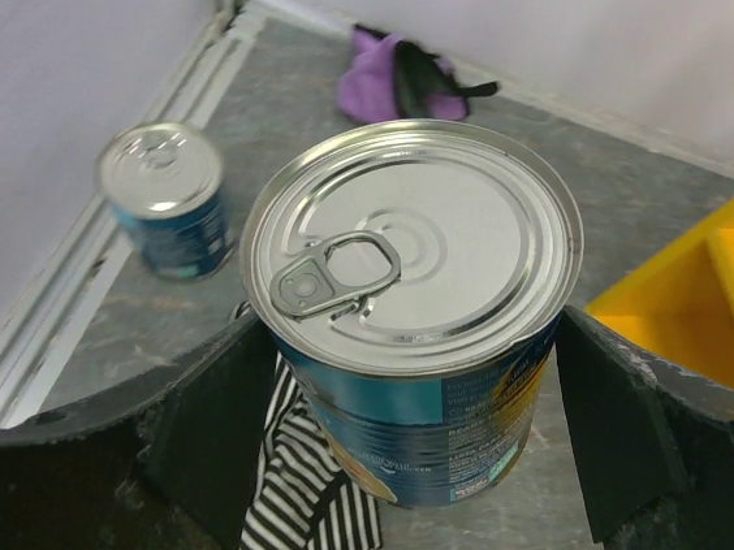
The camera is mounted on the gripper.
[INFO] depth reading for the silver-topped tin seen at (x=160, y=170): 36.6 centimetres
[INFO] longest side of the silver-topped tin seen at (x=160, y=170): 12.5 centimetres
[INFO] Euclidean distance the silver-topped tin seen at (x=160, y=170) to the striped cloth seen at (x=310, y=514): 26.8 centimetres
